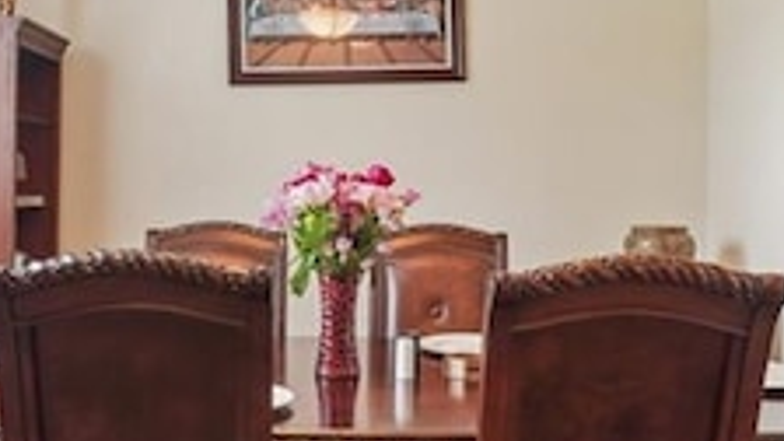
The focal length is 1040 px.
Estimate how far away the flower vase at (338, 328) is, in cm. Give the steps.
Endpoints: (338, 274), (337, 383)
True size ≈ 24.2 cm
Size in pixels = sqrt((338 - 337)^2 + (383 - 274)^2) = 109 px
Depth = focal length * true size / size in pixels = 1040 * 24.2 / 109 = 230.9 cm
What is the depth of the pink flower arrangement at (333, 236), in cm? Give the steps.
Endpoints: (271, 203), (416, 203)
True size ≈ 30.0 cm
Size in pixels = 416 - 271 = 145 px
Depth = focal length * true size / size in pixels = 1040 * 30.0 / 145 = 215.2 cm
